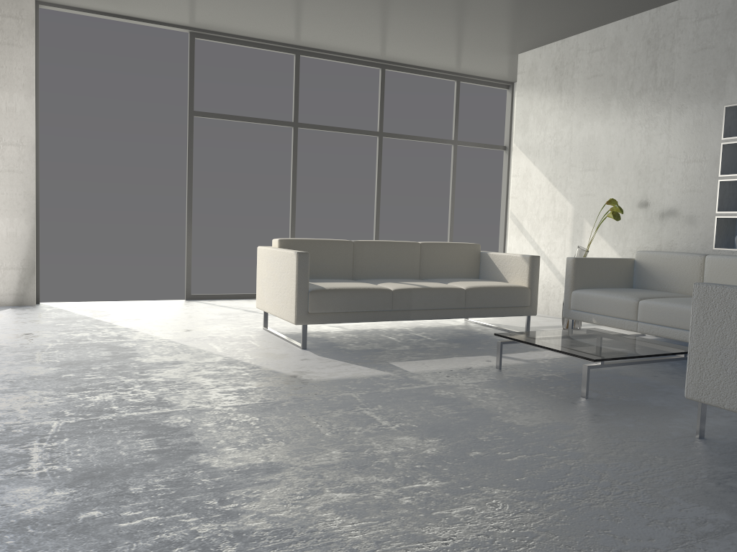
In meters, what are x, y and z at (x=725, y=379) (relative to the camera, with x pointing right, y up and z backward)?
(1.26, -0.36, -2.25)

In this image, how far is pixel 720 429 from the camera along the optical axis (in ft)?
8.36

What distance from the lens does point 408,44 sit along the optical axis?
19.9ft

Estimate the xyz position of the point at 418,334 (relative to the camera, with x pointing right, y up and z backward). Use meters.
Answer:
(0.36, -0.42, -4.56)

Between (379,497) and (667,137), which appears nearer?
(379,497)

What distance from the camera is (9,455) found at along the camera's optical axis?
200 cm

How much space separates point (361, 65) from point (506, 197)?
2315mm

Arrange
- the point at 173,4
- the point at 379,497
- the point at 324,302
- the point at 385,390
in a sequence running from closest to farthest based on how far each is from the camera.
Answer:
the point at 379,497 → the point at 385,390 → the point at 324,302 → the point at 173,4

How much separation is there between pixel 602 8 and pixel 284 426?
4.23 metres

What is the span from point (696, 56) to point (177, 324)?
13.8 feet

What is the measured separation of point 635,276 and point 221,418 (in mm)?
3480

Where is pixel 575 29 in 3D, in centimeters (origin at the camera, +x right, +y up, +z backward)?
(176, 210, -543)

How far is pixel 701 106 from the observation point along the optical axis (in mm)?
4528

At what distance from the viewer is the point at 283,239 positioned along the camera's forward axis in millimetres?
4368

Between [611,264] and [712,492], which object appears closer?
[712,492]

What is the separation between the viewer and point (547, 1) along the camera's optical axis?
15.8 feet

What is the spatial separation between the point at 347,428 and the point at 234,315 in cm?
294

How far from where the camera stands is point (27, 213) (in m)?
5.22

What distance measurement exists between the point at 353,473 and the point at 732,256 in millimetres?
3271

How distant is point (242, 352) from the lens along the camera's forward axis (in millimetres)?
3708

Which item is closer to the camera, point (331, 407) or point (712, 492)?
point (712, 492)

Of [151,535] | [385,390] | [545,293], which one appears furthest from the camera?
[545,293]

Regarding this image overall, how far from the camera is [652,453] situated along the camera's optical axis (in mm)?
2231
